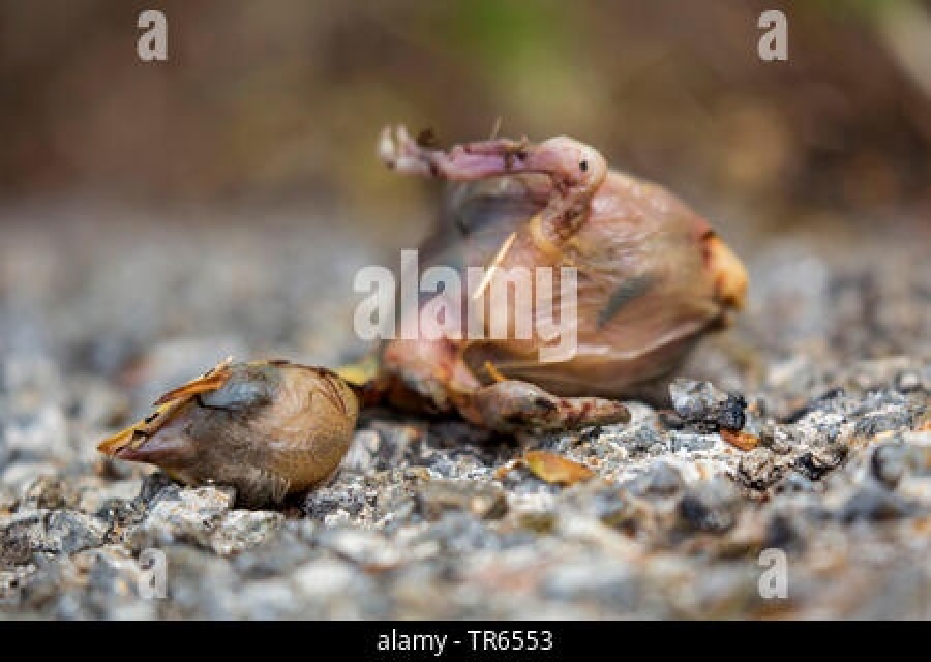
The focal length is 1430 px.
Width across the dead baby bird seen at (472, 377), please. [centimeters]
~2.7 centimeters

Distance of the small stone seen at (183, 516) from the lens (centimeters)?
~11.1 centimeters

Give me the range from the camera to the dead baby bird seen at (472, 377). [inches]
~4.8 inches

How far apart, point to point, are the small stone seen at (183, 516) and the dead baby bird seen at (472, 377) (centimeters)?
~2.7 centimeters

